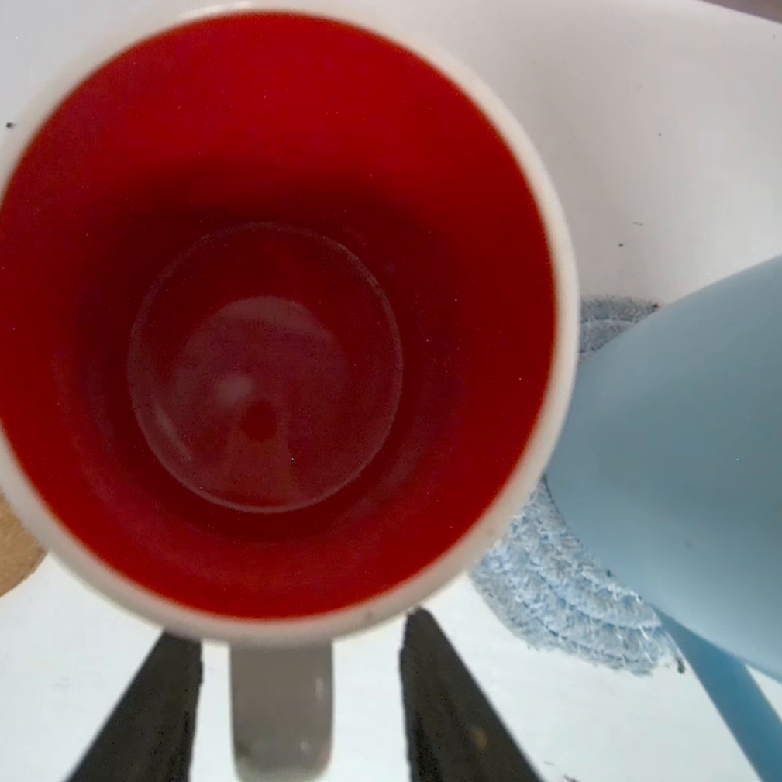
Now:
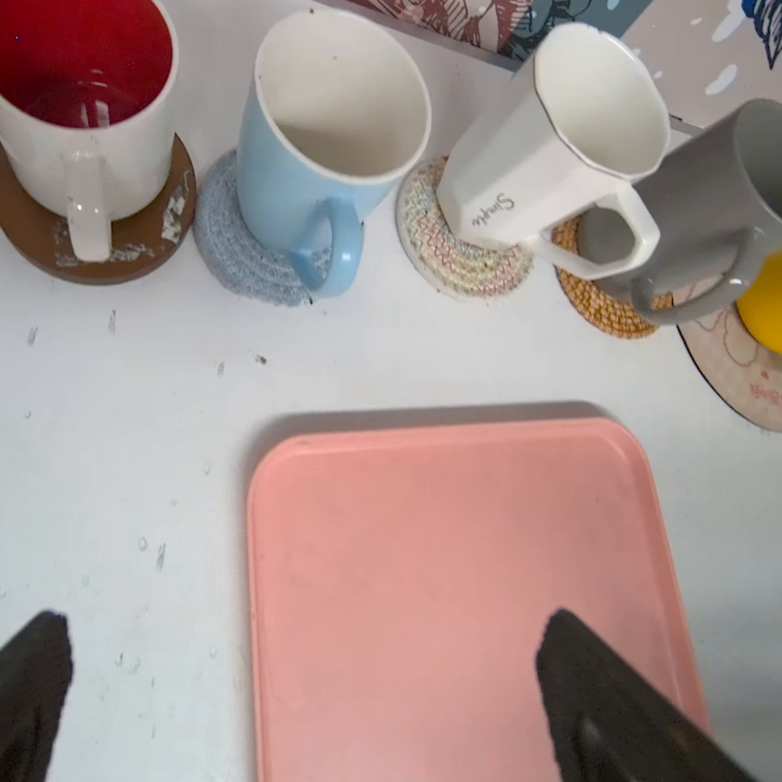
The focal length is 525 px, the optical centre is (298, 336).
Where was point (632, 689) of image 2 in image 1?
on the gripper
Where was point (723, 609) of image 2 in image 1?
out of view
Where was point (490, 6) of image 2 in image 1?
out of view
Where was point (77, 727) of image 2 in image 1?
out of view
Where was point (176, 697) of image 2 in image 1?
out of view
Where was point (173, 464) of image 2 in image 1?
out of view
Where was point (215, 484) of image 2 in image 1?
out of view
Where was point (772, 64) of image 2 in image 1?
out of view
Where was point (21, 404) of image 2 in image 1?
out of view
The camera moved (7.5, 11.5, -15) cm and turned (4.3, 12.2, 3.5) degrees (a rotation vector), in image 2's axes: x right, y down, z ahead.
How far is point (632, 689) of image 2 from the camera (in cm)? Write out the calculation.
In image 1: it moves with the camera, so can't triangulate
Depth by eye ≈ 7.3 cm
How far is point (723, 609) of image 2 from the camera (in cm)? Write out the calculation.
In image 1: out of view, so can't triangulate
Depth by eye ≈ 34.8 cm
